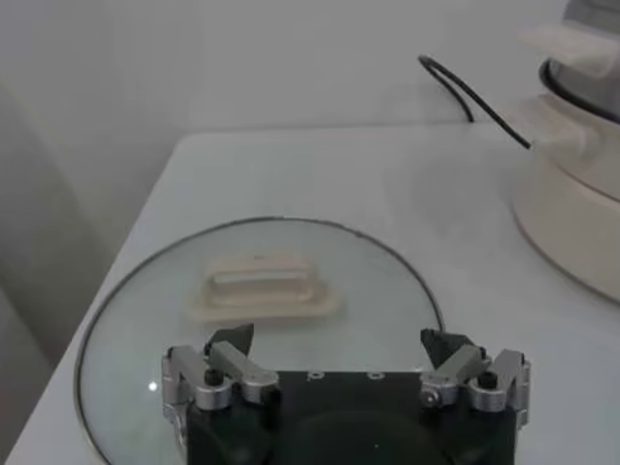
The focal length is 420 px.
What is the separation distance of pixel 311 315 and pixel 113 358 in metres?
0.15

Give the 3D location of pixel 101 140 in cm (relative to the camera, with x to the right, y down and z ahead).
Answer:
(-31.9, -14.0, 63.8)

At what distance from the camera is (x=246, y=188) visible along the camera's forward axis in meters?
0.51

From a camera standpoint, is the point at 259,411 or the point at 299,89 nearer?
the point at 259,411

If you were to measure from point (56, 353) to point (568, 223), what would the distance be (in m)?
1.01

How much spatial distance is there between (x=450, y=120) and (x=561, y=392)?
0.47 metres

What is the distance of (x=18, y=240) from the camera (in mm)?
738

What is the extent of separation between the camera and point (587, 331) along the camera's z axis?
332 mm

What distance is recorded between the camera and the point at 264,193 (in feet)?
1.65

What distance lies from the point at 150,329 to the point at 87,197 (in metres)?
0.45

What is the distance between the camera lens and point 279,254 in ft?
1.03

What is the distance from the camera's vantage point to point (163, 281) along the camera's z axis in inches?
14.82

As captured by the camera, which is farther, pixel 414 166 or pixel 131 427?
pixel 414 166

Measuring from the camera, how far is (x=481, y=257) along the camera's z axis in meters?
0.41

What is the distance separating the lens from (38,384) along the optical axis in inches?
29.09

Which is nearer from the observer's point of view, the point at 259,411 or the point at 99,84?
the point at 259,411

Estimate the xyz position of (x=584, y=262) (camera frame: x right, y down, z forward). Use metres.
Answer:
(0.242, 0.026, 0.359)

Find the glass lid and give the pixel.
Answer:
(150, 316)
